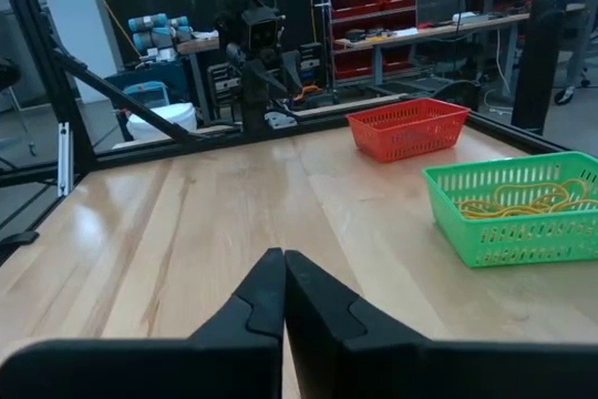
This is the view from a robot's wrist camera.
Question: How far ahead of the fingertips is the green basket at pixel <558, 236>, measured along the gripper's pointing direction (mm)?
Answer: 160 millimeters

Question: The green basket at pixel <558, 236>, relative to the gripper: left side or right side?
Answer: right

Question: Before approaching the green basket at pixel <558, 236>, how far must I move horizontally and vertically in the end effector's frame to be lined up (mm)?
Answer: 233 millimeters right, 70 millimeters down

